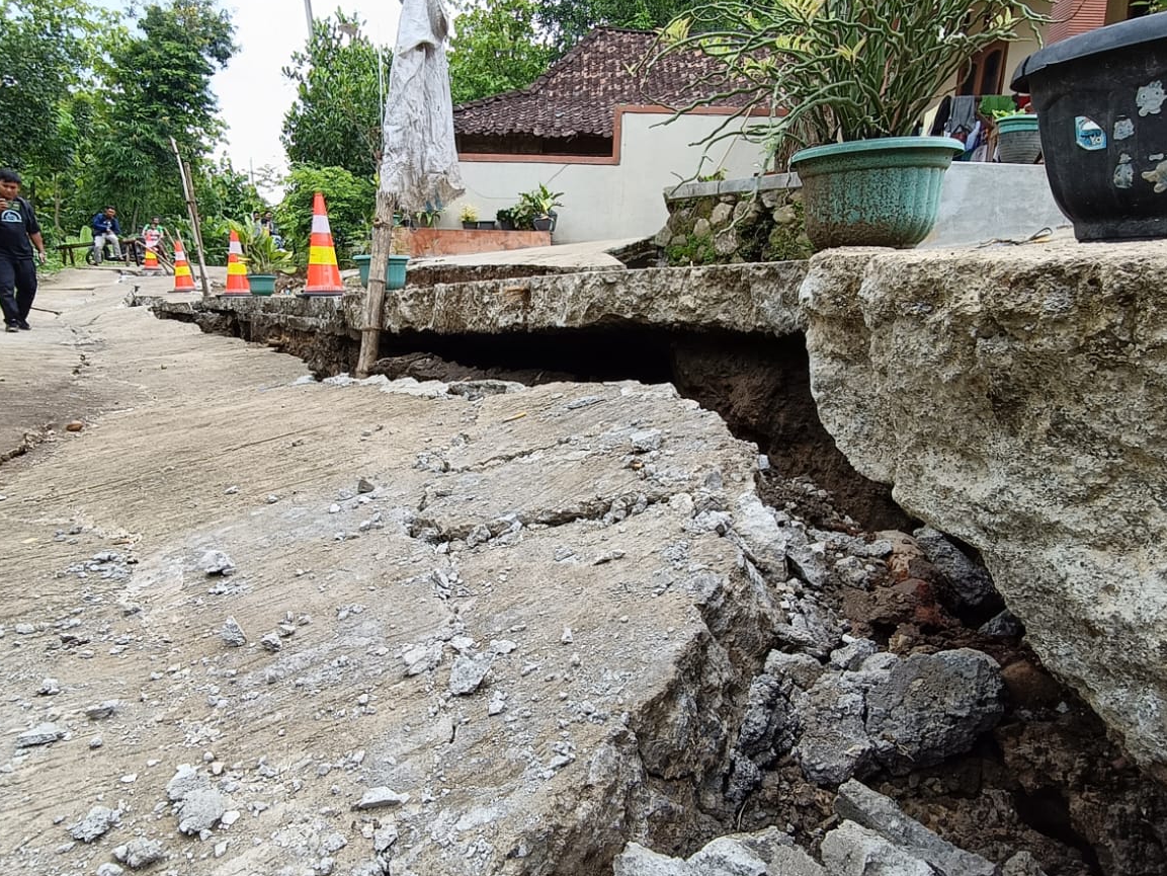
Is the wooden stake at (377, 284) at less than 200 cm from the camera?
Nope.

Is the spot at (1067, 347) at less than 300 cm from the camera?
Yep.

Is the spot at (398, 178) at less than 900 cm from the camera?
Yep.

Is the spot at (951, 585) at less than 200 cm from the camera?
Nope.

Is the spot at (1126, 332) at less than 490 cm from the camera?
Yep.

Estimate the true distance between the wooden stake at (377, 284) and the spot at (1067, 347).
The distance is about 302.3 cm.

